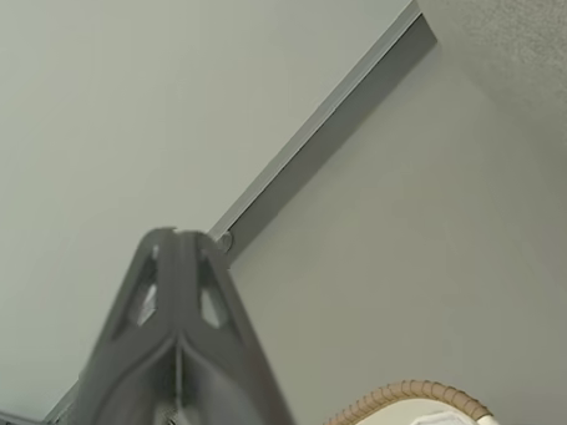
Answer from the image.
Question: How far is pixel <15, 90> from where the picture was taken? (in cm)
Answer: 59.5

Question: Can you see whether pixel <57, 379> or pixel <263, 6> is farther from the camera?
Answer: pixel <57, 379>

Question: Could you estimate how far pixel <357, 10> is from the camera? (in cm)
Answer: 67.7

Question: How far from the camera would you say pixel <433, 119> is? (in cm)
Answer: 71.1

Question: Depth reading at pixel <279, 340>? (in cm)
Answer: 74.2

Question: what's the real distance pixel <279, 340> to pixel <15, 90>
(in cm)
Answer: 41.7

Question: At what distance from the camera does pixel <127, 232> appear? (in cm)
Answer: 75.1

